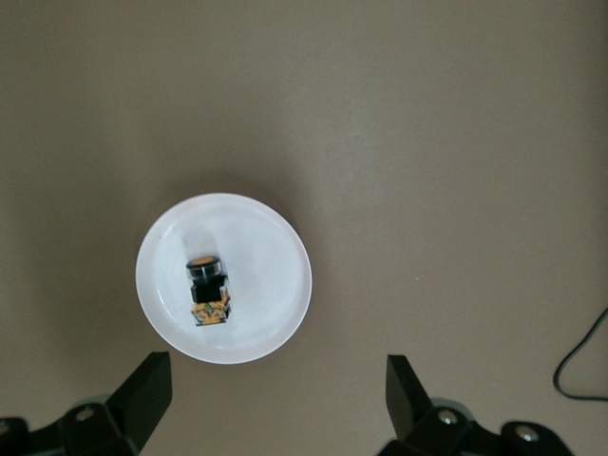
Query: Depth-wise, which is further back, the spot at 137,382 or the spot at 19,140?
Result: The spot at 19,140 is the more distant one.
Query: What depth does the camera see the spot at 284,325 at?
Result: I'd say 39.7 cm.
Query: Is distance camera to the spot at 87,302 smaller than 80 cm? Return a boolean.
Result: True
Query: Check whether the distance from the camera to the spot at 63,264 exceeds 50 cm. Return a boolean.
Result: False
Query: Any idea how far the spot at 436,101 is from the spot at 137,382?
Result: I get 36.2 cm.
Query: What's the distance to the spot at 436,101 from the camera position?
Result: It's roughly 37.2 cm from the lens.
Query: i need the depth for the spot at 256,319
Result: Somewhere near 40.3 cm.
